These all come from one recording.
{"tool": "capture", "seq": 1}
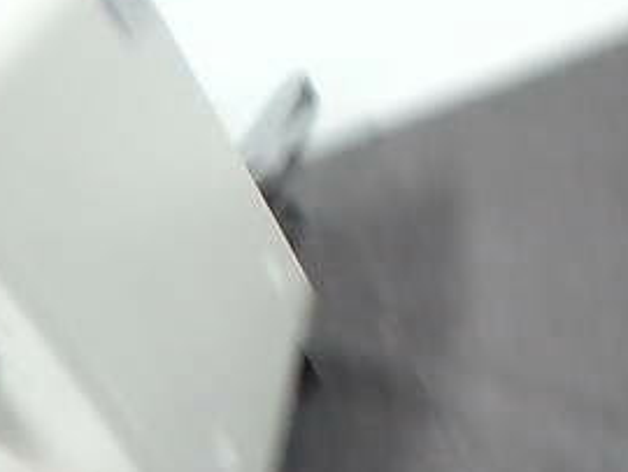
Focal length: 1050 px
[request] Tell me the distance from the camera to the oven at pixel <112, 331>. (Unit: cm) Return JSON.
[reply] {"result_cm": 32.3}
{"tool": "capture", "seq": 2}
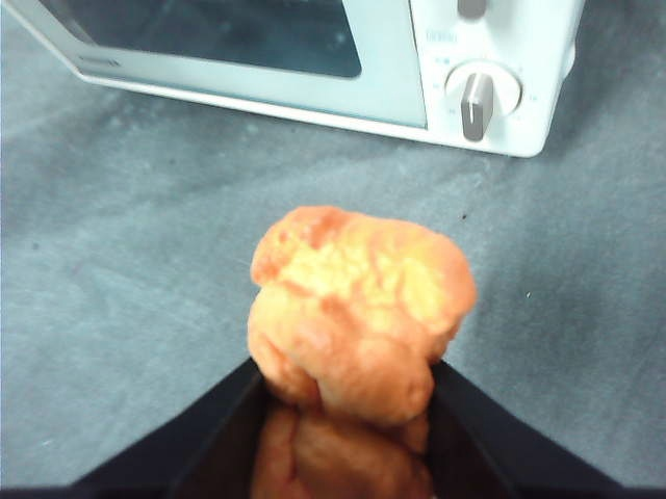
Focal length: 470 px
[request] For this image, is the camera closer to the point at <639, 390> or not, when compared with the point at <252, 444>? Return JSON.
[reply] {"result": false}
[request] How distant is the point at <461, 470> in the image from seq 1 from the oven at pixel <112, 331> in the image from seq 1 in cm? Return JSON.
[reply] {"result_cm": 14.3}
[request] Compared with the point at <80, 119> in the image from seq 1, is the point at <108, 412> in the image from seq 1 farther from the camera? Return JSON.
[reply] {"result": false}
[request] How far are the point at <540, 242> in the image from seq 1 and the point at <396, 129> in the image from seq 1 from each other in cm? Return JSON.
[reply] {"result_cm": 24.2}
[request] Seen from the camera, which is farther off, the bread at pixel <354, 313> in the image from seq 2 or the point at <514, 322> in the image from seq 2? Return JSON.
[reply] {"result": "point at <514, 322> in the image from seq 2"}
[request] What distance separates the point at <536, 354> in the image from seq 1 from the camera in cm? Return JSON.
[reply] {"result_cm": 42.4}
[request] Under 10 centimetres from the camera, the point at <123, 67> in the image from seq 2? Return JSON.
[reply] {"result": false}
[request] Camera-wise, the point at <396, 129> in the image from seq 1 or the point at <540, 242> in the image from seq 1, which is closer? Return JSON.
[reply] {"result": "point at <540, 242> in the image from seq 1"}
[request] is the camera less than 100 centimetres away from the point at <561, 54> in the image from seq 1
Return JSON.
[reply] {"result": true}
